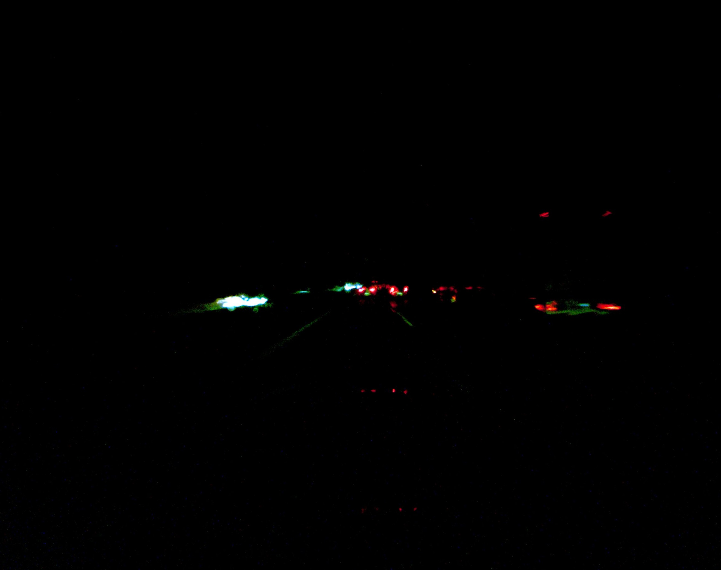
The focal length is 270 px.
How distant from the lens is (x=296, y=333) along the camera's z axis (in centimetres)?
869

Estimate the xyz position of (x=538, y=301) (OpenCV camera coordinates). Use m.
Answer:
(6.16, 0.62, 9.57)

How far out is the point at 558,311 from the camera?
8.74m

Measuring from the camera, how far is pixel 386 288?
5430cm

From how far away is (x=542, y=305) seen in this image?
9.49 m

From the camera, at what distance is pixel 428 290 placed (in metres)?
54.5

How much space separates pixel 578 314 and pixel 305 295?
14.3 metres

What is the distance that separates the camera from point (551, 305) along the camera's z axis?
31.9ft

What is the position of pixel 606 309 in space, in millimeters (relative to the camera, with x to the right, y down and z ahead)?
(7797, 821, 8734)

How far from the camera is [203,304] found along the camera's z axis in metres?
8.75

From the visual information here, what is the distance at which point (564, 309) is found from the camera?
8.71 metres

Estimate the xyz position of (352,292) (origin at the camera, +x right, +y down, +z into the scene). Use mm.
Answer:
(-1404, 960, 29844)

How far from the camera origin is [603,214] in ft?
28.7

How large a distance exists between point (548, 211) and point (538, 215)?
19.5 inches
